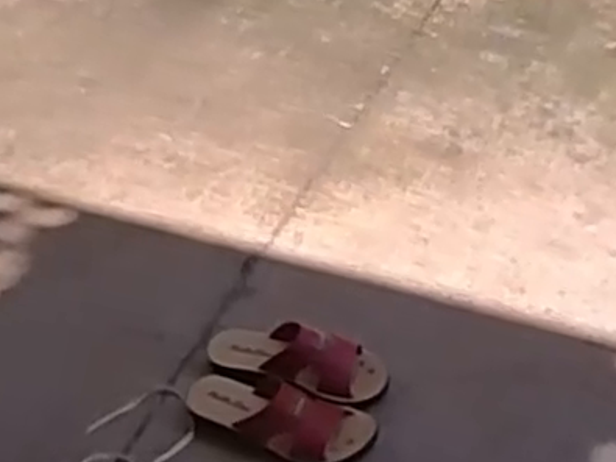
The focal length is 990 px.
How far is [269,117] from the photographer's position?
1.701m

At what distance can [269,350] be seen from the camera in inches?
48.04

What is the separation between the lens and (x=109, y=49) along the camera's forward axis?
6.366 ft

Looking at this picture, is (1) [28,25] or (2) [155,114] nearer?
(2) [155,114]

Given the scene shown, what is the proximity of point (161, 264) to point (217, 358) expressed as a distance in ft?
0.826

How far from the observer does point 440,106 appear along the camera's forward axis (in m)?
1.676

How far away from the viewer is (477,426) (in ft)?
3.810

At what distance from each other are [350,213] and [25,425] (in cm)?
55.9

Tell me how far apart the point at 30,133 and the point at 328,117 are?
1.707 ft

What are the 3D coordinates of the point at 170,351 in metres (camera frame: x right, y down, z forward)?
(-0.182, 0.160, 1.302)

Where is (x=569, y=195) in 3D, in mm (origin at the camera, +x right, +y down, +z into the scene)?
(386, -52, 1466)

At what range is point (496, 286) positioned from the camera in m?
1.347

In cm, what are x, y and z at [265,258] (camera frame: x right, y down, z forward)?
(-6.1, 4.0, 144.0)

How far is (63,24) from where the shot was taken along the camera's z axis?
2.035m

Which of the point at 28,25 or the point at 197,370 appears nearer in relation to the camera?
the point at 197,370

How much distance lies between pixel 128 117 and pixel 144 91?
100 mm

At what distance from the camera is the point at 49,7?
211.2 cm

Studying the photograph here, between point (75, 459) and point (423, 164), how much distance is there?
2.328ft

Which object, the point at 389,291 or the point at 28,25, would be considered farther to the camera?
the point at 28,25

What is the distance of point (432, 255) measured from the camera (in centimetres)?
141.1

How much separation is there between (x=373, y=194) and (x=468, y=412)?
0.447 meters

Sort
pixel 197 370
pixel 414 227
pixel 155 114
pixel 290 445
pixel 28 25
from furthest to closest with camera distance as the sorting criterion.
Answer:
1. pixel 28 25
2. pixel 155 114
3. pixel 414 227
4. pixel 197 370
5. pixel 290 445

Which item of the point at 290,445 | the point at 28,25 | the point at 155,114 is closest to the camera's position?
the point at 290,445
